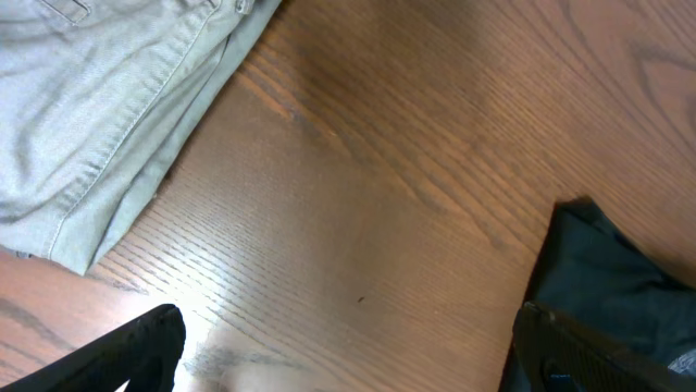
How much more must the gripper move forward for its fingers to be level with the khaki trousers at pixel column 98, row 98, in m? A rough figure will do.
0.15 m
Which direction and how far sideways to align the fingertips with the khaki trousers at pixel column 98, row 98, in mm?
153 mm left
